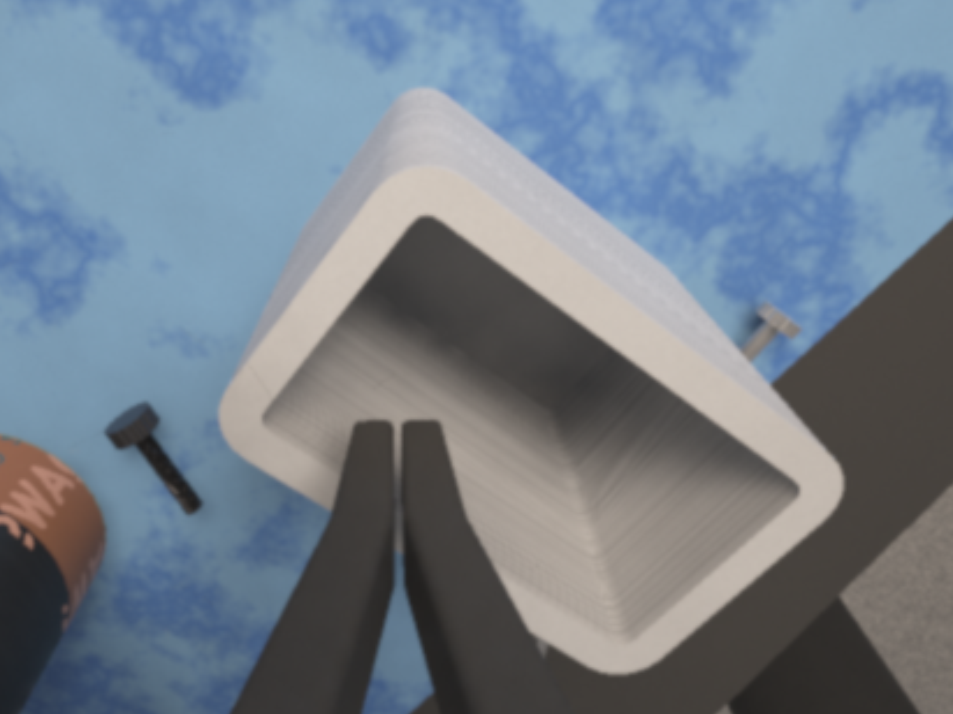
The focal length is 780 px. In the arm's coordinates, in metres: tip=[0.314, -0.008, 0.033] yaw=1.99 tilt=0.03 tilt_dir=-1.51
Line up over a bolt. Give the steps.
Bolt: at (137, 432)
Going straight down, the gripper lands at: (406, 262)
Error right in the picture ≈ -0.074 m
Error up in the picture ≈ -0.045 m
Picture right, in the arm's axes = (cos(yaw), sin(yaw)) = (cos(1.99), sin(1.99)) = (-0.407, 0.913)
Picture up, in the arm's axes = (-sin(yaw), cos(yaw)) = (-0.913, -0.407)
Move = error right · picture right + error up · picture up = -0.074 · (-0.407, 0.913) + (-0.045) · (-0.913, -0.407) = (0.071, -0.049) m
Goal = tip + move = (0.314, -0.008) + (0.071, -0.049) = (0.385, -0.057) m
Length of the move = √(0.071² + (-0.049)²) = 0.086 m
Already lined up (within 0.02 m)? 0.086 ≥ 0.02, so no
